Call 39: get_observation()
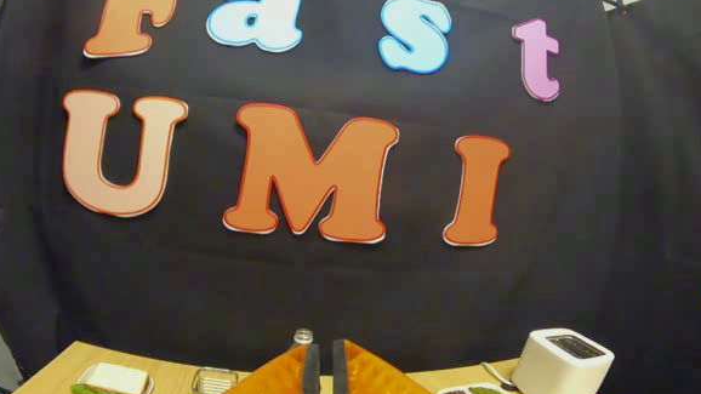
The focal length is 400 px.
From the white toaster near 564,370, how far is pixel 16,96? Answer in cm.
146.4 cm
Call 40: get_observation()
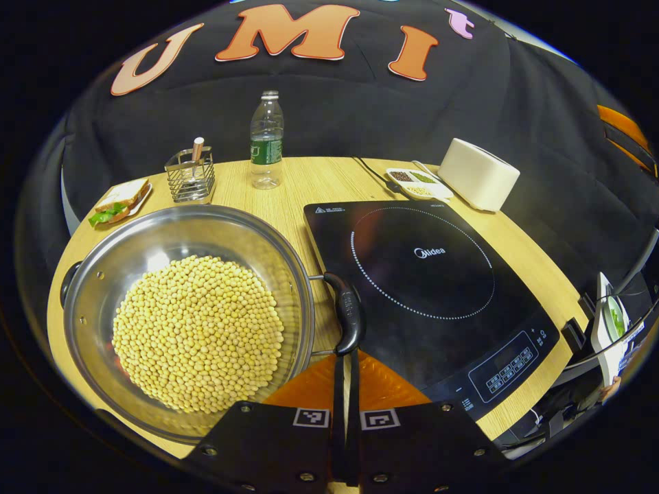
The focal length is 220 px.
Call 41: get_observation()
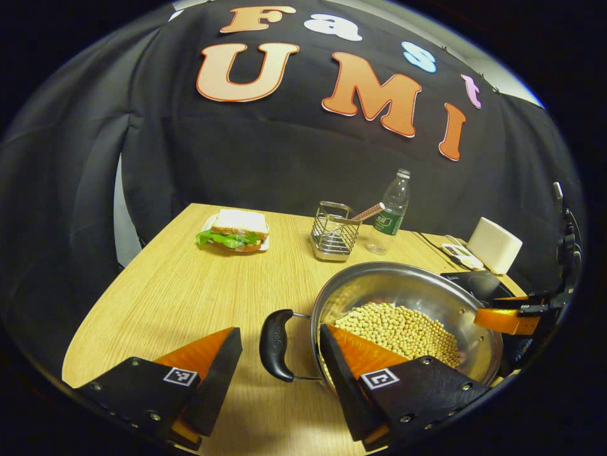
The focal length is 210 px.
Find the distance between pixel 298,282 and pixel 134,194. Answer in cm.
64.7 cm
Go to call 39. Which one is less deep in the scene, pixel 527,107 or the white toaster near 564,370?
the white toaster near 564,370
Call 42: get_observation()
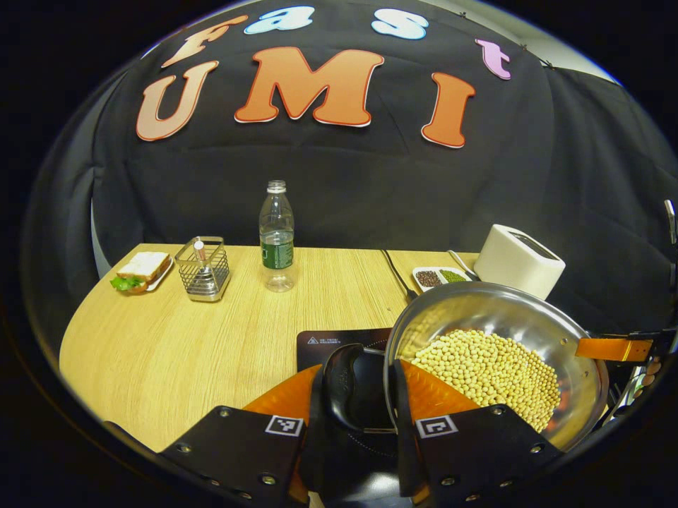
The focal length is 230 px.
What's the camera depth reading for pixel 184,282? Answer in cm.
35.1 cm
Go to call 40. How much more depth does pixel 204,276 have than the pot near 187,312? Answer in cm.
3.5 cm
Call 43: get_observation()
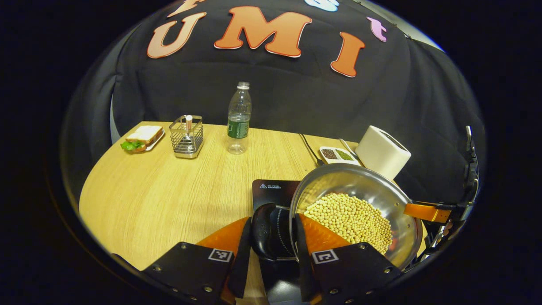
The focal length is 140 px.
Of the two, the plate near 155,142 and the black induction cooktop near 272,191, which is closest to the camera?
the black induction cooktop
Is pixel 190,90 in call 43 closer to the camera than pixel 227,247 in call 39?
yep
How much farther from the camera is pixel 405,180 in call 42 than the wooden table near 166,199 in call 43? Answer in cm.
37.1 cm
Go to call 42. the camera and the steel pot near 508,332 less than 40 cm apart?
yep
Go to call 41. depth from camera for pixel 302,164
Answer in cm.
64.8 cm
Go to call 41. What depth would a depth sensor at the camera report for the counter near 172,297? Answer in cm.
22.3 cm
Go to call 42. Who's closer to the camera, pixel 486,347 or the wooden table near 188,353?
pixel 486,347
